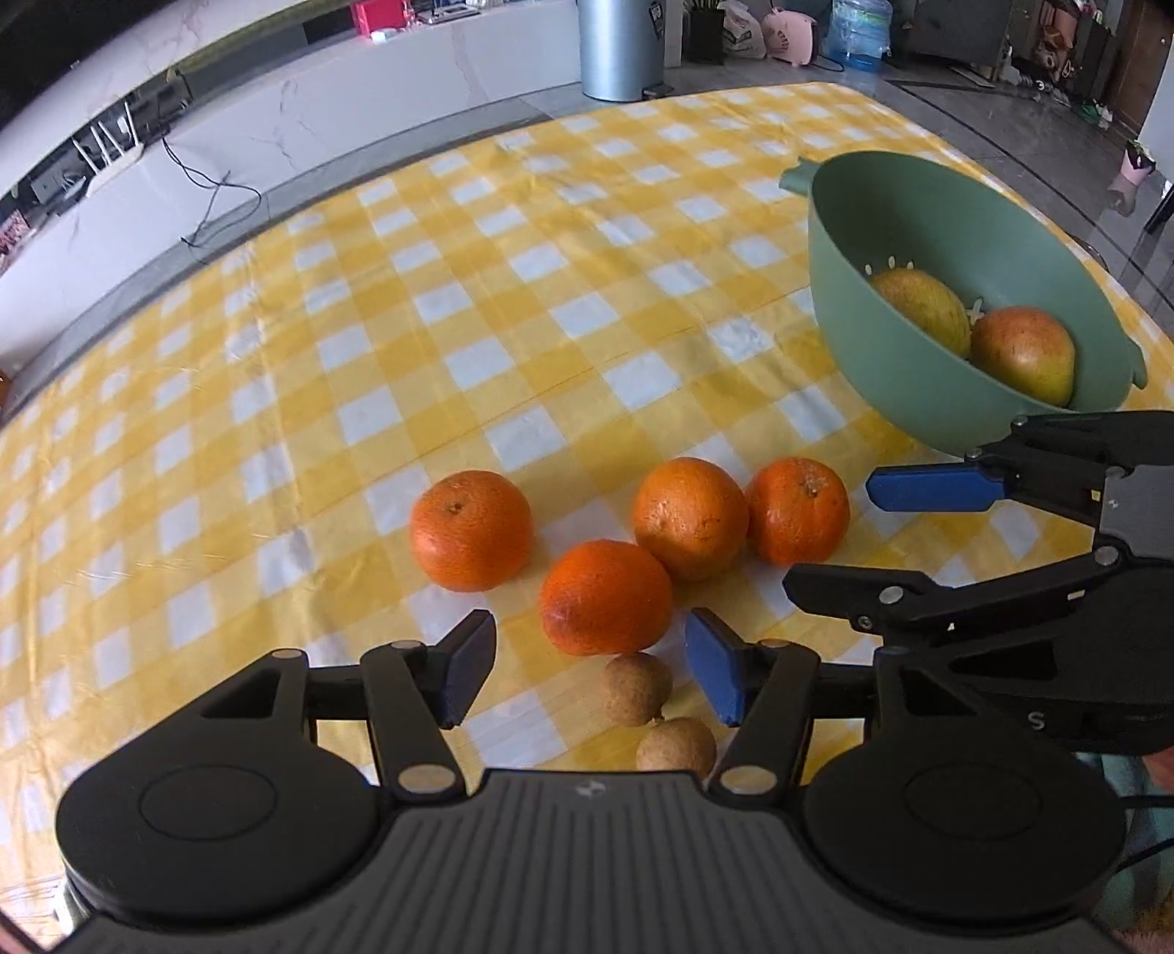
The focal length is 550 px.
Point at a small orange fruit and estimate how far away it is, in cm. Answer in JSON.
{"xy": [470, 528], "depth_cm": 19.1}
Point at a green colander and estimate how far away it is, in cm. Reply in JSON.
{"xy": [878, 207], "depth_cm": 26.7}
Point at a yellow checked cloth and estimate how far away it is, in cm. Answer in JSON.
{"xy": [564, 306], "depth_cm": 29.0}
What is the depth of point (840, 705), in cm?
9.4
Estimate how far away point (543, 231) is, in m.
0.33
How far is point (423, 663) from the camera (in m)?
0.11
